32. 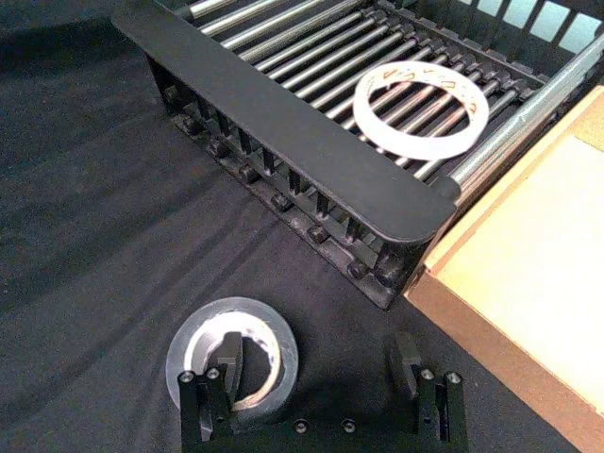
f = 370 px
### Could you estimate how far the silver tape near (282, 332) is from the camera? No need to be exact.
17 cm

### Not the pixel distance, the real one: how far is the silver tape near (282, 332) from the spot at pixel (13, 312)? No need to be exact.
15 cm

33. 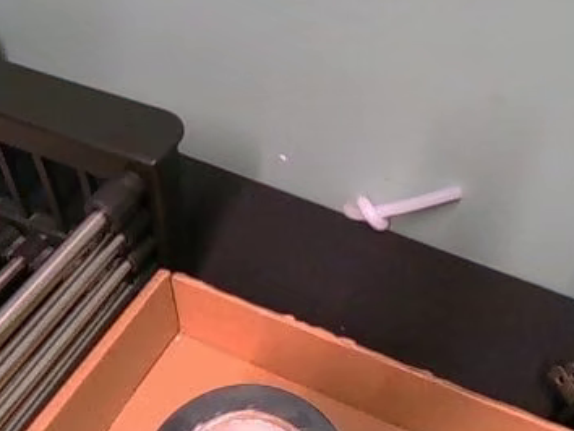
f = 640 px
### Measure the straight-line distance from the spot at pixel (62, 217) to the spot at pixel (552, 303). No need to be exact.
24 cm

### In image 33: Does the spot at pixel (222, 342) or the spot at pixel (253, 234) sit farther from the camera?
the spot at pixel (253, 234)

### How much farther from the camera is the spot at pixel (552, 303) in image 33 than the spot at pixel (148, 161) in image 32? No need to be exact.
4 cm

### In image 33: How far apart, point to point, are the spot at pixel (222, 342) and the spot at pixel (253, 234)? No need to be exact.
8 cm

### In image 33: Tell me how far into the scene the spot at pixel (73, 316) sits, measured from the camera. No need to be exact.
24 cm

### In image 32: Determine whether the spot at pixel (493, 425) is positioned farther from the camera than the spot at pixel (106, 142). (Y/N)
N

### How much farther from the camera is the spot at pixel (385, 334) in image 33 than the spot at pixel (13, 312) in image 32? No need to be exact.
9 cm

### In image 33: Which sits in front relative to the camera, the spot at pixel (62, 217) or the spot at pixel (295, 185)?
the spot at pixel (62, 217)

